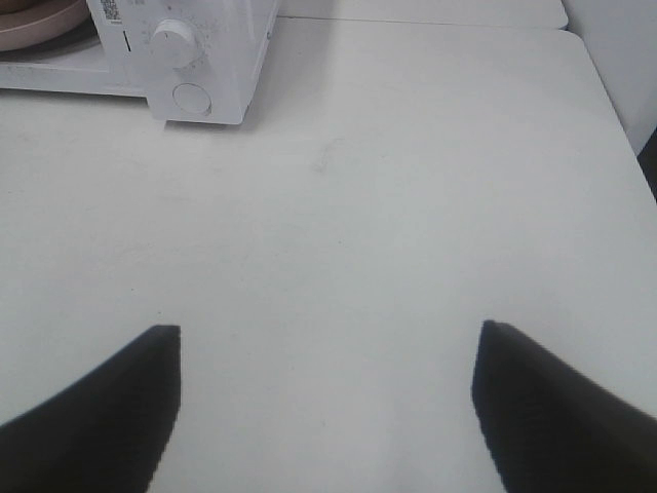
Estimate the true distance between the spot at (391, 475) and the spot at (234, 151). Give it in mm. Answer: 331 mm.
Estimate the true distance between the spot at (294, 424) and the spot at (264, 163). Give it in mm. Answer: 257 mm.
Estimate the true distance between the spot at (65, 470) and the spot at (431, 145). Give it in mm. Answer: 494 mm.
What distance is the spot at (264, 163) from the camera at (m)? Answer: 0.51 m.
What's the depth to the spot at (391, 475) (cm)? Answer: 33 cm.
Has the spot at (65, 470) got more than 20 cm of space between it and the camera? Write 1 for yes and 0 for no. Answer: 0
